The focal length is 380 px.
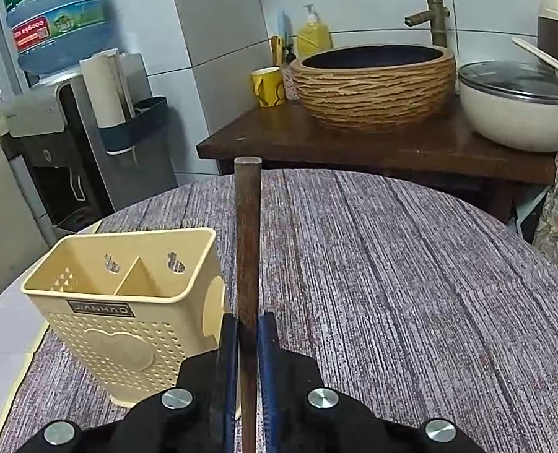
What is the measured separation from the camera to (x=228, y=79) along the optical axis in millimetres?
982

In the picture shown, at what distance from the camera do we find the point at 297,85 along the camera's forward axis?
0.798 meters

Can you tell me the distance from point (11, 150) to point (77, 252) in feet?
2.901

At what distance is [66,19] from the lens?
696 mm

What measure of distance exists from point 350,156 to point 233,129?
1.180 feet

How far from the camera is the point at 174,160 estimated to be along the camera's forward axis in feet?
3.459

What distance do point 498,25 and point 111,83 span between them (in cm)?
99.5

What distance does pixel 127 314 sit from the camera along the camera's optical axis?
0.219m

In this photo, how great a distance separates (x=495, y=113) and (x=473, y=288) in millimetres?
371

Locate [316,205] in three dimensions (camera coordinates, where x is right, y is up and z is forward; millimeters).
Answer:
(56, 32, 563)

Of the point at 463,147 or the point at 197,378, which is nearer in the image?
the point at 197,378

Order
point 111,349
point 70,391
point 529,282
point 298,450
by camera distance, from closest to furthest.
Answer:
point 298,450 → point 111,349 → point 70,391 → point 529,282

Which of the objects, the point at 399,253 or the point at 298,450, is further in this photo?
the point at 399,253

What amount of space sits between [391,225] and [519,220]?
0.378 metres

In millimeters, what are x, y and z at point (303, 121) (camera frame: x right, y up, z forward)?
(60, 253, 898)

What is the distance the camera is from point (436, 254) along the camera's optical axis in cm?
42.8

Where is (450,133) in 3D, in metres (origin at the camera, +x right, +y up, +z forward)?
(0.353, 0.189, 0.709)

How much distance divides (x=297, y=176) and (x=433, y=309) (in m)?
0.359

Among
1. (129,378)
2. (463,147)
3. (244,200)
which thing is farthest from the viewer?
(463,147)

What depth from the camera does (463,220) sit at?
1.548ft

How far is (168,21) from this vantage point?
2.622 ft

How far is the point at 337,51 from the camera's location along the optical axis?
944 millimetres
